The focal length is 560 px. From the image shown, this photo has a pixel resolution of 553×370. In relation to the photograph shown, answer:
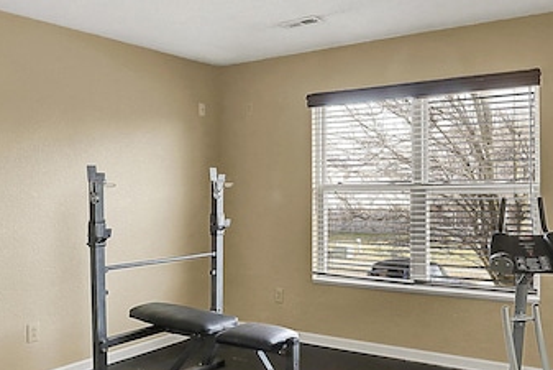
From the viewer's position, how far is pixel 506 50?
369 centimetres

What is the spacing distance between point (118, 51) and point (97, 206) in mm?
1443

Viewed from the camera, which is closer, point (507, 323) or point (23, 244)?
point (507, 323)

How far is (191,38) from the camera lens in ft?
13.8

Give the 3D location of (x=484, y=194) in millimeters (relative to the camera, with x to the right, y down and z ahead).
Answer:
(1445, 69, 3827)

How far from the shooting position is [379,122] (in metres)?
4.32

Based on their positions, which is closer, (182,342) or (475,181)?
(475,181)

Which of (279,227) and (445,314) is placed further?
(279,227)

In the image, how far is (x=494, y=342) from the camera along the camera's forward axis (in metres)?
3.71

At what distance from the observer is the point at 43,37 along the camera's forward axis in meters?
3.79

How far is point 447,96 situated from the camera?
156 inches

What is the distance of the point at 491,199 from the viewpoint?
12.5 feet

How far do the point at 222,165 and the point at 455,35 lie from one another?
2.31 metres

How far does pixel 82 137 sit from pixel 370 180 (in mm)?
2133

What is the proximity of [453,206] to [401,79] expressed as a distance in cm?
101

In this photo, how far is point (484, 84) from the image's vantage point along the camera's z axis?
3.75 m

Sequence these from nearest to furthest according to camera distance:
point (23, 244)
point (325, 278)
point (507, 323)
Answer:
point (507, 323), point (23, 244), point (325, 278)

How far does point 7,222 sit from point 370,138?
2596mm

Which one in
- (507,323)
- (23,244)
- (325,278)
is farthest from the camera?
(325,278)

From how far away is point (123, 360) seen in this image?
169 inches

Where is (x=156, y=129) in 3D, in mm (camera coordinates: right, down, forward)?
(-947, -443, 4559)

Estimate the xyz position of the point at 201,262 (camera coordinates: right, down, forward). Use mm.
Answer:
(-654, 679, 4981)

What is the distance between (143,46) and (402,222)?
7.89 feet
